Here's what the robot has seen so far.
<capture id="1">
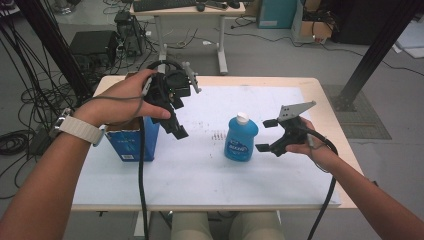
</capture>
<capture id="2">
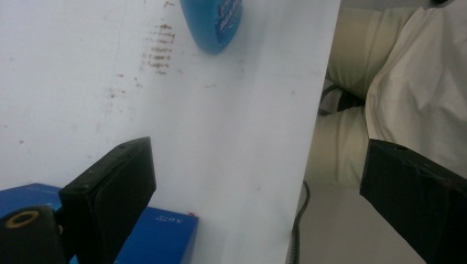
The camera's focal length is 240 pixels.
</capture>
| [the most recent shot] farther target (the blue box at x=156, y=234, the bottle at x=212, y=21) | the blue box |
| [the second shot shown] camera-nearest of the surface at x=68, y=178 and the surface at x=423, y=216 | the surface at x=423, y=216 |
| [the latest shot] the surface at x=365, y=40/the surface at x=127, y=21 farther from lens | the surface at x=365, y=40 |
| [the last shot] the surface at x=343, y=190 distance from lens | 101.9 cm |
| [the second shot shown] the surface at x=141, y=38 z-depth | 34.1 cm |
